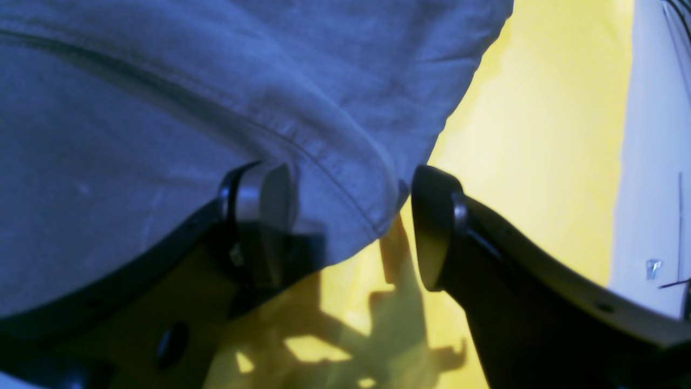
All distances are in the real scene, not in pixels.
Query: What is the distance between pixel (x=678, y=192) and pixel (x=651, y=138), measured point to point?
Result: Close to 63 mm.
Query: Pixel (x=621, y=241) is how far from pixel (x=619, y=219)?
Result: It's about 16 mm.
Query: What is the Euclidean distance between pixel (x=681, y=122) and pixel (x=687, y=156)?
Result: I'd say 30 mm.
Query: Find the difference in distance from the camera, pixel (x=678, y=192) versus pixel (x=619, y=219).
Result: About 28 mm further away.
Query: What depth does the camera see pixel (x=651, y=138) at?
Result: Depth: 189 mm.
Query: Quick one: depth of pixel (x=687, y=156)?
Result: Roughly 213 mm.
